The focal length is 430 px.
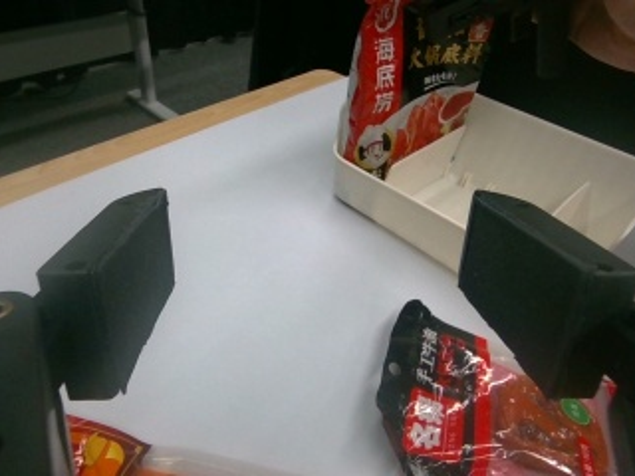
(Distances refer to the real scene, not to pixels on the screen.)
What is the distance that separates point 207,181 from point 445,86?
0.239 meters

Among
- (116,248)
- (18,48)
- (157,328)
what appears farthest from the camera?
(18,48)

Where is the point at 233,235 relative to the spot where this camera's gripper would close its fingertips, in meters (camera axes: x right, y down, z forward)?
(-0.071, 0.002, 0.260)

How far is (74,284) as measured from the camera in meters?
0.065

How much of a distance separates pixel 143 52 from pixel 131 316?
1.899 m

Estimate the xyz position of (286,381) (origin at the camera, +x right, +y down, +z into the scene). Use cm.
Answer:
(-2.0, 9.1, 27.2)

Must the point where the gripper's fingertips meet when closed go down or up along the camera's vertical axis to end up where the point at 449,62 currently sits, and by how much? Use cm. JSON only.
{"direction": "up", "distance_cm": 14.8}

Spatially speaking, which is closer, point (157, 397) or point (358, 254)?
point (157, 397)

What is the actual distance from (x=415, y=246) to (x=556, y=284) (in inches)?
11.77

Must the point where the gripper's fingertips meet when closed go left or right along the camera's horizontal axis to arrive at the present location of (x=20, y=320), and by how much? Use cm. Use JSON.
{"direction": "left", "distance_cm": 4.2}

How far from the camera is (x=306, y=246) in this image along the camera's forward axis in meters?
0.368

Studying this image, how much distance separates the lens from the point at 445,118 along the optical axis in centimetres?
40.6

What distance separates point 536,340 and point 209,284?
269 millimetres

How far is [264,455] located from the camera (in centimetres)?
23.7

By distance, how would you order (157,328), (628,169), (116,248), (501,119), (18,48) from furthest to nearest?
1. (18,48)
2. (501,119)
3. (628,169)
4. (157,328)
5. (116,248)

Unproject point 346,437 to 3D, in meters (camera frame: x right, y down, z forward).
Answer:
(0.016, 0.116, 0.251)

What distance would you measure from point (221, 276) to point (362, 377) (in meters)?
0.130

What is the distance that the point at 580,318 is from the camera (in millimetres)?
76

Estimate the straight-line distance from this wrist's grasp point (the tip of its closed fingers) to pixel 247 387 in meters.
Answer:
0.190

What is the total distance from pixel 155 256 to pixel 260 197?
0.327 metres

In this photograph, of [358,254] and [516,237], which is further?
[358,254]

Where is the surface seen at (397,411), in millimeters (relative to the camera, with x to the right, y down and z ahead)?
(46, 101, 253)

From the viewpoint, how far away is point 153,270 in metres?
0.088

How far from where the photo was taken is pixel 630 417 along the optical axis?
70 mm

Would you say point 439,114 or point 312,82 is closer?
point 439,114

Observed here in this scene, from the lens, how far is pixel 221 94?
6.691ft

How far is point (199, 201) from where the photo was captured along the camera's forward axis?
15.59 inches
